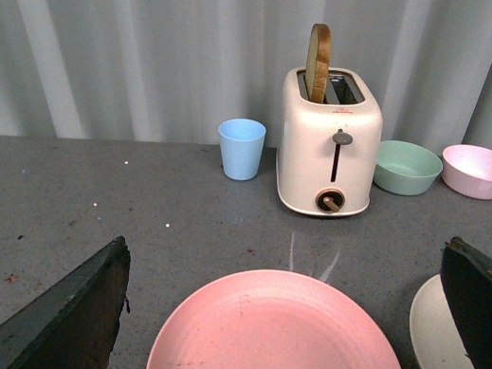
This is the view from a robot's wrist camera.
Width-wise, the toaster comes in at 0.13 m.
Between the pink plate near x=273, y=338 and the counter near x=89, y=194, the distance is 0.37 m.
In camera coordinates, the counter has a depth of 0.59 m.
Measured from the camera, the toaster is 0.48 m away.
